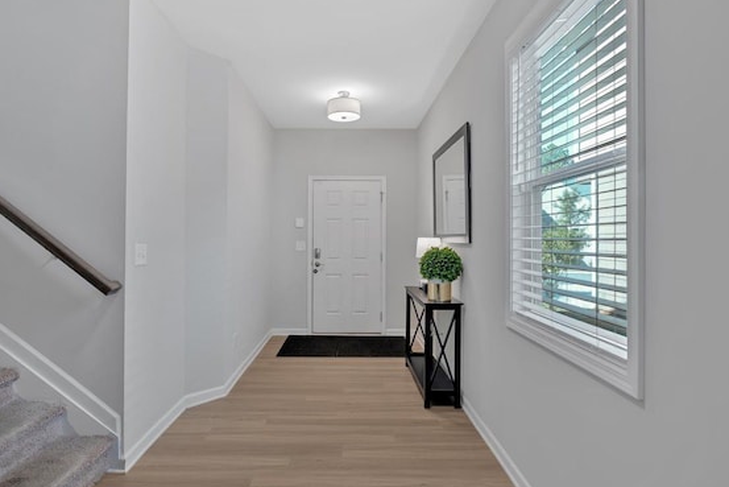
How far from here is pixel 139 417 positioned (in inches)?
89.4

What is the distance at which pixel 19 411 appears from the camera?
6.47 ft

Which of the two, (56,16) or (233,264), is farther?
(233,264)

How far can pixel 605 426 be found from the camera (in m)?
1.38

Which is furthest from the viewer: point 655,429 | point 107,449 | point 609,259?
point 107,449

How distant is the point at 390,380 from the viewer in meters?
3.56

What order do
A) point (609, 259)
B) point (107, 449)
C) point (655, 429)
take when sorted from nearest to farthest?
point (655, 429) < point (609, 259) < point (107, 449)

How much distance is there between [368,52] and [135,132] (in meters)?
1.72

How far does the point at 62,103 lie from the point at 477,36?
2.47 metres

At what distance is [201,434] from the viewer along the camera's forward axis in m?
2.52

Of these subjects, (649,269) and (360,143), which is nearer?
(649,269)

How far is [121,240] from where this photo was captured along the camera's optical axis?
6.98ft

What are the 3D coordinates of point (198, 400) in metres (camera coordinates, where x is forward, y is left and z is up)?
(2.98, 1.20, -1.13)

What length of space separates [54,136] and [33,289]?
2.62ft

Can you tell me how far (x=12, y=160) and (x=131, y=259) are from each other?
2.56 ft

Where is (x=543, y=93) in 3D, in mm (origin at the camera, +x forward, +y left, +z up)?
(1894, -792, 667)

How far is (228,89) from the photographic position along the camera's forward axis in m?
3.12

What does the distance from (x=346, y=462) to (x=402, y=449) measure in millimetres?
354

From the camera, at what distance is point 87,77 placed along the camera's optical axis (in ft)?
6.99

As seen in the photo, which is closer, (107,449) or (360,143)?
(107,449)

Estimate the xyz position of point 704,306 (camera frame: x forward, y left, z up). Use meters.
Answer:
(1.02, -0.80, -0.15)

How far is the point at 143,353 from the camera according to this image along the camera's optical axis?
2.32m

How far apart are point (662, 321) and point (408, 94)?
10.7 feet
